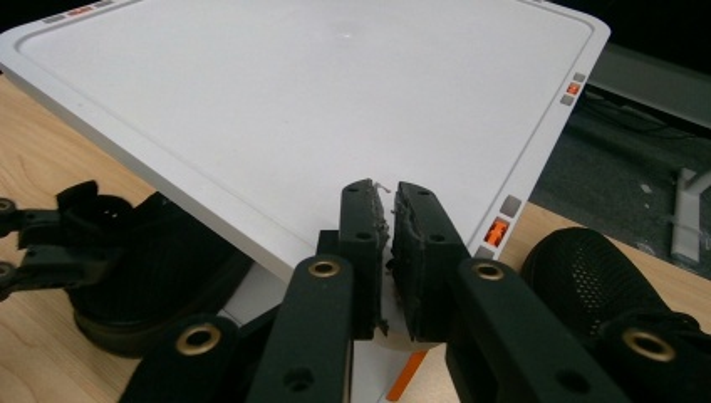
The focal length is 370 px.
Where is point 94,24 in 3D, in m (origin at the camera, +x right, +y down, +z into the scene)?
(-0.135, -0.092, 0.188)

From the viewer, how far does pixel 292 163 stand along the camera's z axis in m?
0.132

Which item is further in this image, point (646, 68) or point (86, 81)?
point (646, 68)

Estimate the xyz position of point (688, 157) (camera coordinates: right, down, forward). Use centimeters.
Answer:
(135.1, -17.9, 146.7)

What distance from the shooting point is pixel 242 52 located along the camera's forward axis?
181mm

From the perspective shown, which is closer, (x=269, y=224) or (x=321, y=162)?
(x=269, y=224)

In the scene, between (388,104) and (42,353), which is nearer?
(388,104)

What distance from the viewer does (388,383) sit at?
0.234 m

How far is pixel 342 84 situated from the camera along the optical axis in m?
0.170

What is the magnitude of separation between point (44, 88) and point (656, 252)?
1.481 meters

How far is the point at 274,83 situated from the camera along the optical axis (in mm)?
166

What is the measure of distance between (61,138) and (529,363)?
463mm

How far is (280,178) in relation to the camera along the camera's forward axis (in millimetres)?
129

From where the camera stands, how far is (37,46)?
0.562ft

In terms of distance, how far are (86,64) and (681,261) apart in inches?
58.28

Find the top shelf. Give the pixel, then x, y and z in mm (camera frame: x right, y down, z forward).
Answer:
[294, 108], at (-26, -40, 156)

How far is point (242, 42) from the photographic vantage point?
0.615 feet

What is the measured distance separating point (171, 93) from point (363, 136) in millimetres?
85
